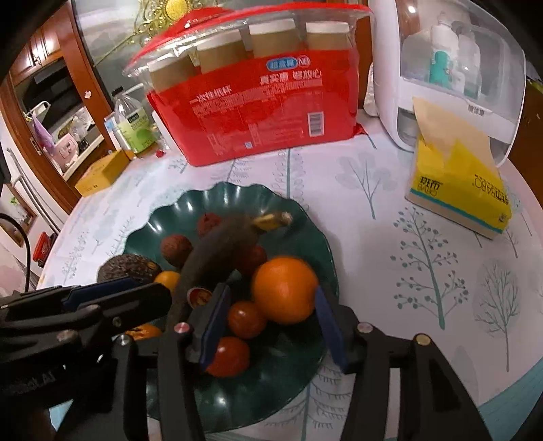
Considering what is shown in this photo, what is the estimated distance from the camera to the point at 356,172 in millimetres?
236

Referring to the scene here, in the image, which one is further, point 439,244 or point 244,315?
point 439,244

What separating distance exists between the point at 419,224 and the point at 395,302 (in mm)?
91

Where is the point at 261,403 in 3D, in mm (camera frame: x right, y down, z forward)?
(-7, 110, 101)

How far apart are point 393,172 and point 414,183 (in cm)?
6.0

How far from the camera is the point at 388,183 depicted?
216 mm

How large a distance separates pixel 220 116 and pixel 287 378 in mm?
284

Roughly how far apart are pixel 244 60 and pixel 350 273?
0.254 meters

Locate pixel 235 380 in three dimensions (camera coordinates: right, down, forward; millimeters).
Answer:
(-27, 108, 123)

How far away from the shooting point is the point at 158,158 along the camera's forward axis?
385 mm

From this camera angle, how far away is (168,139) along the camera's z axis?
35.5 centimetres

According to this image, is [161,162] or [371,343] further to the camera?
[161,162]

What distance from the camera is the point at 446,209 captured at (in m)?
0.163

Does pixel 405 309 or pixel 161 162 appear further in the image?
pixel 161 162

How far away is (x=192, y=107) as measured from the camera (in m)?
0.212

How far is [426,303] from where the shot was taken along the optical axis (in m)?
0.132

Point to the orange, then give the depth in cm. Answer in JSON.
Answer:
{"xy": [285, 288], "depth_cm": 12.3}

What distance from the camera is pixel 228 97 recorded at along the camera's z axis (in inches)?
8.21
